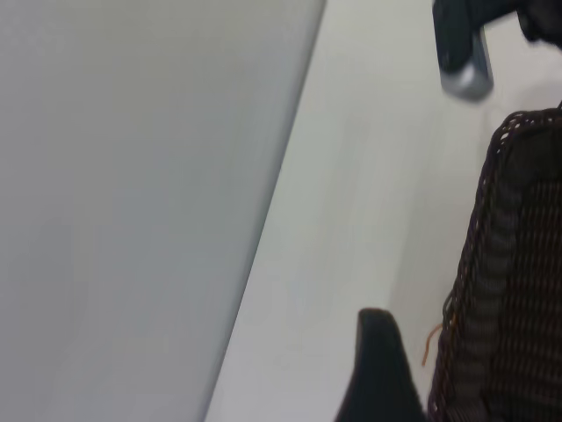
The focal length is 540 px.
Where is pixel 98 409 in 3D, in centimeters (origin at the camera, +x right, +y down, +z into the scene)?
(-21.9, 22.3, 63.1)

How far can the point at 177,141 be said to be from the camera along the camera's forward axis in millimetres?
625

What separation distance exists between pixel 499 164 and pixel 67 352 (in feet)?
1.544

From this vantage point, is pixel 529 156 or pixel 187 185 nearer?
pixel 529 156

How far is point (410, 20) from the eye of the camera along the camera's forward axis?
0.662m

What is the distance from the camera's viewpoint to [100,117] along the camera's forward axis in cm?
54.6

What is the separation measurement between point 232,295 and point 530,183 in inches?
16.65

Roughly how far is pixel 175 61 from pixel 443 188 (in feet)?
1.076

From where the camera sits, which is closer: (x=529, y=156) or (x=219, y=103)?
(x=529, y=156)

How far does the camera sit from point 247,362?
2.261 ft

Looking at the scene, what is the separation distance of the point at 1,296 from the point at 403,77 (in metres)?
0.495

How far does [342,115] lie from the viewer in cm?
68.9

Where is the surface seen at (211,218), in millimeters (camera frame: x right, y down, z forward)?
(-98, 1, 696)

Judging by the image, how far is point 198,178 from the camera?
26.07 inches

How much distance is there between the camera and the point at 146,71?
573 millimetres

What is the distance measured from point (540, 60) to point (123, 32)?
0.423 meters

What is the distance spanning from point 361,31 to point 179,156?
0.946ft

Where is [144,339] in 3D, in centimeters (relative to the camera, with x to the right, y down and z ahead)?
(-17.4, 14.9, 65.9)

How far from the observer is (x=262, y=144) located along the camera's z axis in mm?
736

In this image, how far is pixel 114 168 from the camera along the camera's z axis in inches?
22.46
